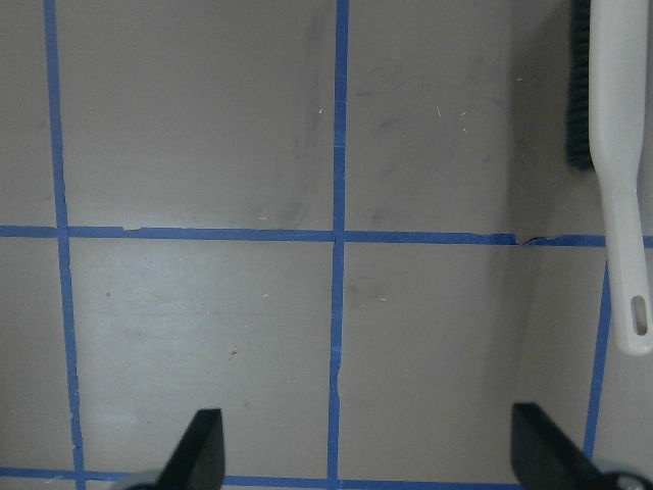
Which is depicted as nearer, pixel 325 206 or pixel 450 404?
pixel 325 206

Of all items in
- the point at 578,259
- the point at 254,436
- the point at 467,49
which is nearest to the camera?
the point at 467,49

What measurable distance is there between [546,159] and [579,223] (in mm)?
62

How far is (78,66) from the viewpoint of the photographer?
1.294 ft

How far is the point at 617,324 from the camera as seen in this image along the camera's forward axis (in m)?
0.339

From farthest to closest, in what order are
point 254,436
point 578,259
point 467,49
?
1. point 254,436
2. point 578,259
3. point 467,49

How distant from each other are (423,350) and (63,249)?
1.099 ft

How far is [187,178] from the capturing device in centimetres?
40.8

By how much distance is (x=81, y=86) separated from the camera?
397 mm

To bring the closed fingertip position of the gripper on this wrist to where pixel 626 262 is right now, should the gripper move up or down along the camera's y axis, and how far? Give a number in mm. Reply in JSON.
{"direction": "up", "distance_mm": 46}

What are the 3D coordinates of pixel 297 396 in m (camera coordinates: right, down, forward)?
(-0.028, 0.139, 0.439)

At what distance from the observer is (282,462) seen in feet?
1.478

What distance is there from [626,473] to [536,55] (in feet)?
1.285

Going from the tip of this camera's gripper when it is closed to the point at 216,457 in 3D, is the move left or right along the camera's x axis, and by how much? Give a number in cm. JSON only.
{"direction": "left", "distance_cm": 4.5}

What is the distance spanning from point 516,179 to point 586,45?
0.389 feet

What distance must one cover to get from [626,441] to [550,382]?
96mm

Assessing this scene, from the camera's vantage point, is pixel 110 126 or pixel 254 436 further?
pixel 254 436

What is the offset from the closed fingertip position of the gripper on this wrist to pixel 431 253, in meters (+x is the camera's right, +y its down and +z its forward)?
(0.078, -0.052, 0.254)

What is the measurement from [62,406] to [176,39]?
0.351 m

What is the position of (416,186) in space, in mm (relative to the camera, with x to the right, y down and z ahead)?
(76, -52, 405)

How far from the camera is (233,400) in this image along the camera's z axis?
0.441m

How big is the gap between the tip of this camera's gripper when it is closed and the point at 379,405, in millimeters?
294

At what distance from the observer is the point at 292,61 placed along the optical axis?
1.280 ft

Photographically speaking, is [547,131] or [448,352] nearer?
[547,131]

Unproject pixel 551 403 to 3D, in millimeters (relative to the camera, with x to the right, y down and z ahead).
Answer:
(206, 145, 435)

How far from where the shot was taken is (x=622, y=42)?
0.334 m

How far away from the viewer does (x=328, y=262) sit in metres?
0.418
